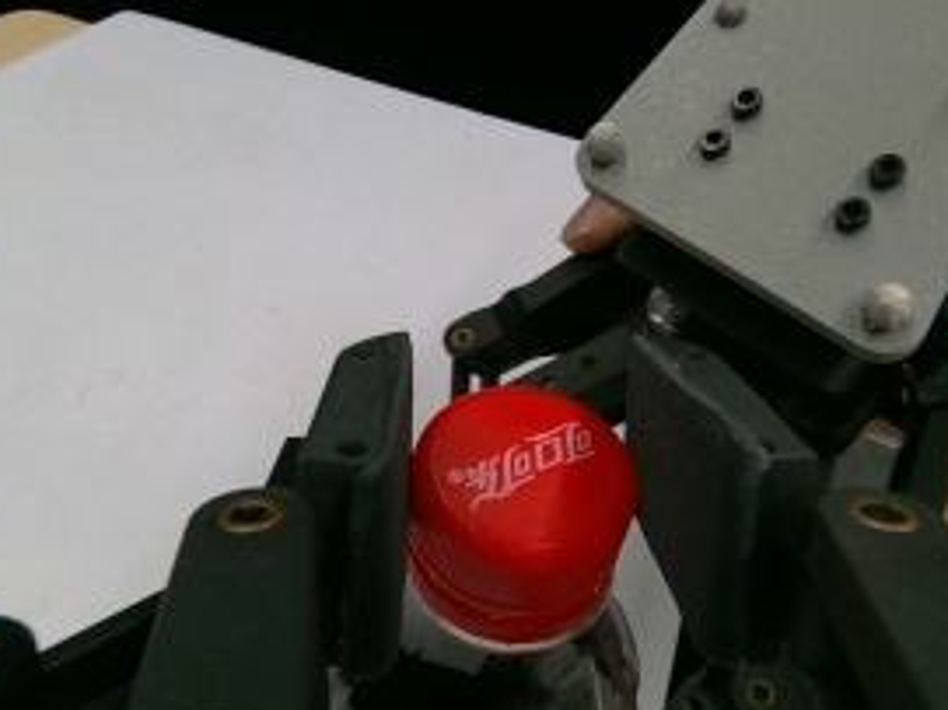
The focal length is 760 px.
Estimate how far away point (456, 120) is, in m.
0.519
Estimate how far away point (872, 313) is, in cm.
11.1
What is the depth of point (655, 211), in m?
0.122
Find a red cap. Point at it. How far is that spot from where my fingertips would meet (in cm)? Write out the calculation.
Where the fingertips would meet: at (533, 442), depth ≈ 11.4 cm
Red cap: at (522, 466), depth ≈ 10.0 cm
Ahead = object depth - fingertip depth = 10.0 - 11.4 = -1.4 cm
Right of the fingertips ≈ -0.3 cm
Down from the fingertips ≈ 0.2 cm
Distance = sqrt(ahead^2 + right^2 + down^2) = sqrt((-1.4)^2 + (-0.3)^2 + 0.2^2) = 1.4 cm
